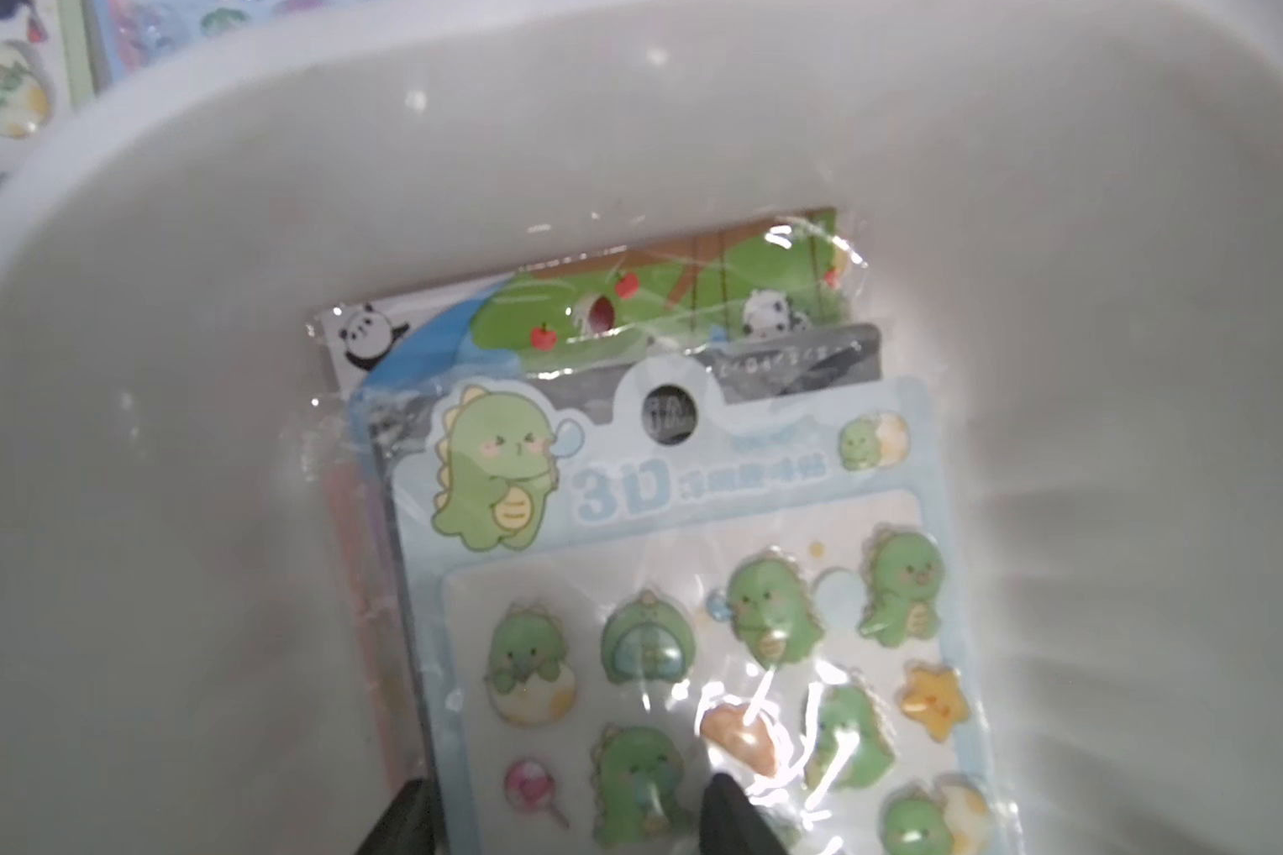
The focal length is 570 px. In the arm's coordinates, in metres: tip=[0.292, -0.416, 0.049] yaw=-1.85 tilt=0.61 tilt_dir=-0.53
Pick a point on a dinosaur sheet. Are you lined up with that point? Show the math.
Dinosaur sheet: at (684, 647)
Where the gripper would land if it went straight down: (563, 805)
Error right in the picture ≈ 0.015 m
Error up in the picture ≈ 0.026 m
Picture right, in the arm's axes = (cos(yaw), sin(yaw)) = (cos(-1.85), sin(-1.85)) = (-0.276, -0.961)
Picture up, in the arm's axes = (-sin(yaw), cos(yaw)) = (0.961, -0.276)
Move = error right × picture right + error up × picture up = 0.015 × (-0.276, -0.961) + 0.026 × (0.961, -0.276) = (0.021, -0.022) m
Target = tip + move = (0.292, -0.416) + (0.021, -0.022) = (0.313, -0.438) m
Length of the move = √(0.021² + (-0.022)²) = 0.030 m
Lined up (within 0.02 m)? 0.030 ≥ 0.02, so no
